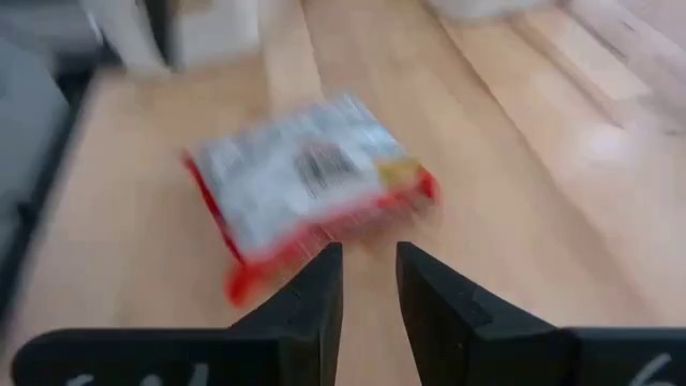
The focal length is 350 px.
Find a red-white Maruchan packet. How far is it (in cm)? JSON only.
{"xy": [313, 177], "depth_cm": 18.7}
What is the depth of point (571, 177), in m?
0.24
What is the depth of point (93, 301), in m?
0.19
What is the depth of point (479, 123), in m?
0.27
